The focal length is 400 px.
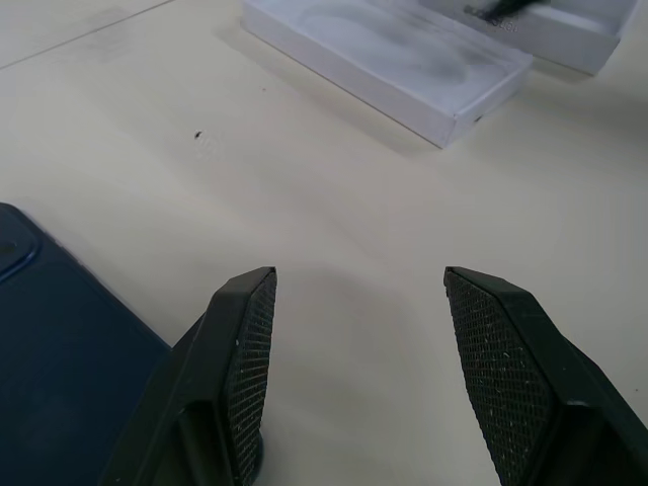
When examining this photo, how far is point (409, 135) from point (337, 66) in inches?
2.47

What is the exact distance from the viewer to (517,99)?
9.48 inches

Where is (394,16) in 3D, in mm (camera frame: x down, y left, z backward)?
(-154, -47, -267)

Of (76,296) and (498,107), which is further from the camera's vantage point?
(498,107)

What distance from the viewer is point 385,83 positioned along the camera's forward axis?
219mm

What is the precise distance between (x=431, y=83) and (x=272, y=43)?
0.11 metres

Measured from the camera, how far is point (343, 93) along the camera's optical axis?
239 millimetres

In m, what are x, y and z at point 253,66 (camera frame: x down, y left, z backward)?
(-0.114, 0.045, -0.253)

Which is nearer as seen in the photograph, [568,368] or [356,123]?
[568,368]

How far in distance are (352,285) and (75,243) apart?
0.394 feet

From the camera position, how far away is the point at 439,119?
0.21 meters

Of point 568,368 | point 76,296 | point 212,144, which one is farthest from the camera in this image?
point 212,144

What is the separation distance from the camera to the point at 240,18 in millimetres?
286

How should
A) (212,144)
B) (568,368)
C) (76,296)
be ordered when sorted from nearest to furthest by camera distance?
(568,368) < (76,296) < (212,144)

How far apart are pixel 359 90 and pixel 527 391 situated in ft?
0.67

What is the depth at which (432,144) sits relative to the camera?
215 mm

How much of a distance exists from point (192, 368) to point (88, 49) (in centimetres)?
28.3

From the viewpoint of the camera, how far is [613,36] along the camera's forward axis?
0.794 feet

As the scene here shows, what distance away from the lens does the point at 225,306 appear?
0.07 metres

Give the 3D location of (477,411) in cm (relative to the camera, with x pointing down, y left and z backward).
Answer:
(3.5, -3.2, -8.3)

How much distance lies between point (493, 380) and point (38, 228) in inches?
7.23

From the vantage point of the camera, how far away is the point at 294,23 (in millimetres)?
253

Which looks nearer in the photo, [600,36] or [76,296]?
[76,296]
